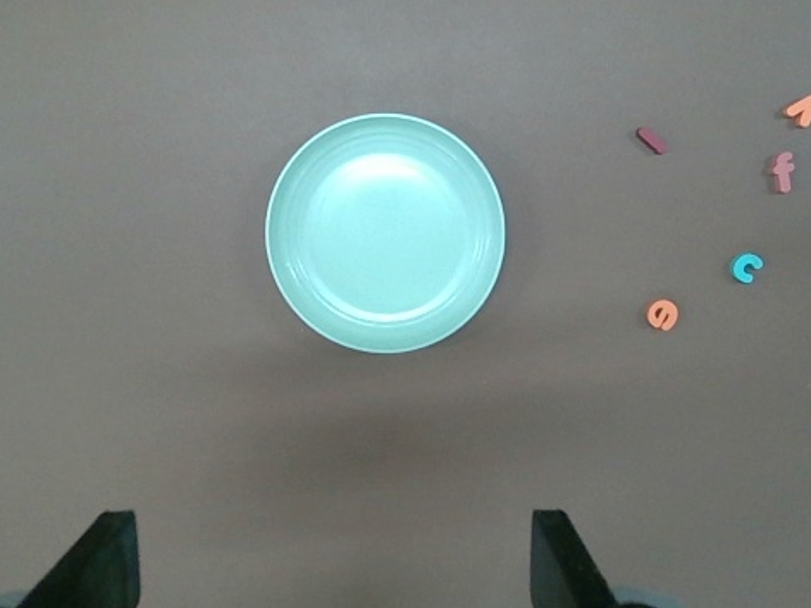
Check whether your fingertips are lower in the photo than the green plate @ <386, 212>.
yes

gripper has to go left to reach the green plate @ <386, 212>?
no

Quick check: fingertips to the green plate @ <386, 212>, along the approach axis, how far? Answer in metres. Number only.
0.410

